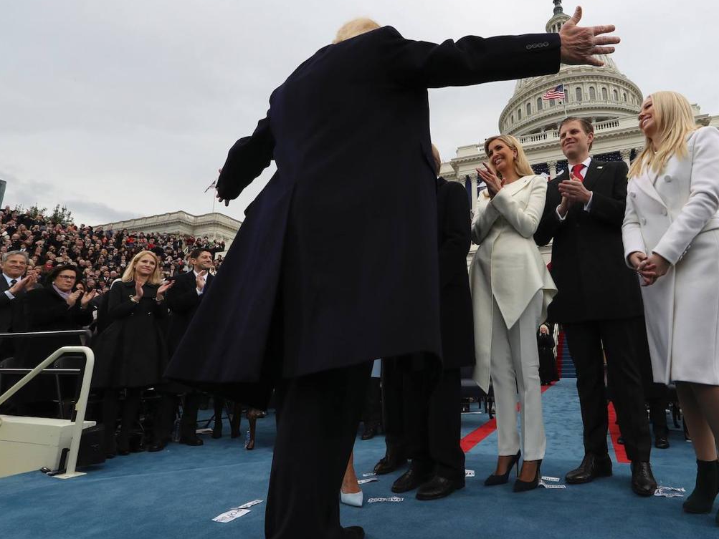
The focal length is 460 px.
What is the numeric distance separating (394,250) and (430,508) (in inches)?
51.7

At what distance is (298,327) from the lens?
110cm

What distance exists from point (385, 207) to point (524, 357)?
1.53m

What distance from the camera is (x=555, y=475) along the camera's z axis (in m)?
2.41

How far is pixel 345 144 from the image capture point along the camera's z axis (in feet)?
4.00

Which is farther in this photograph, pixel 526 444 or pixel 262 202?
pixel 526 444

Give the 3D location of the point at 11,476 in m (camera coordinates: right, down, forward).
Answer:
(-2.12, 1.27, 2.88)

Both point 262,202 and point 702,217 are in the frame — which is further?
point 702,217

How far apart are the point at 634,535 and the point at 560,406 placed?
5.20 meters

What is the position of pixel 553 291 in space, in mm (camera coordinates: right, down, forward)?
(1036, 119, 2431)

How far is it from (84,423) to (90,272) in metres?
9.48

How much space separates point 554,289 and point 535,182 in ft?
2.01

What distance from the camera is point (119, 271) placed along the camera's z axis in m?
15.6

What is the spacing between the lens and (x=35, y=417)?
3.70m

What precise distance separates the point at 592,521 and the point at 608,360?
965mm

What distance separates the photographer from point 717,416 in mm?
1640

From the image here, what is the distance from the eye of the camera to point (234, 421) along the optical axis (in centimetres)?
479

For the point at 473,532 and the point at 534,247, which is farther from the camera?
the point at 534,247

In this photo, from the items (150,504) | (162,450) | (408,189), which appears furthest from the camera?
(162,450)

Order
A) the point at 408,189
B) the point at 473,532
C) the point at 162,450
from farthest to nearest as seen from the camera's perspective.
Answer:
1. the point at 162,450
2. the point at 473,532
3. the point at 408,189

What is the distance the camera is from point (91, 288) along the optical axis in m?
5.88

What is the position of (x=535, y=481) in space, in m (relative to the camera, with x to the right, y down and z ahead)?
(0.84, 1.01, 2.14)

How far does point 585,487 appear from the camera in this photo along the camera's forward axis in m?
2.13
